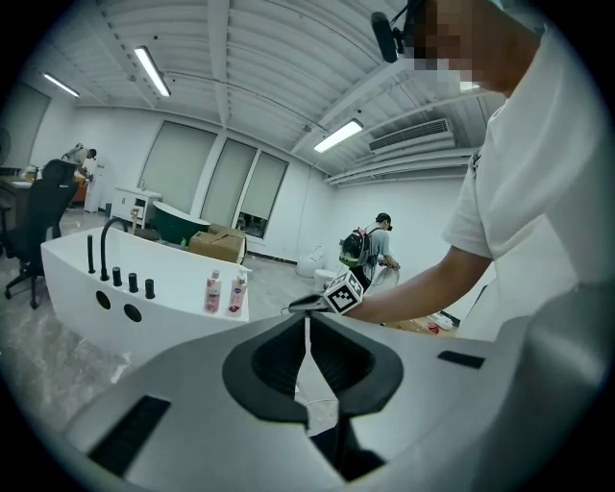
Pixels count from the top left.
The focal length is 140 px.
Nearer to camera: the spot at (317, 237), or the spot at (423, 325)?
the spot at (423, 325)

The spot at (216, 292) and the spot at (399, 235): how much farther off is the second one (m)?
1.6 metres

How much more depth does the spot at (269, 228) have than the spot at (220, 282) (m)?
3.0 metres

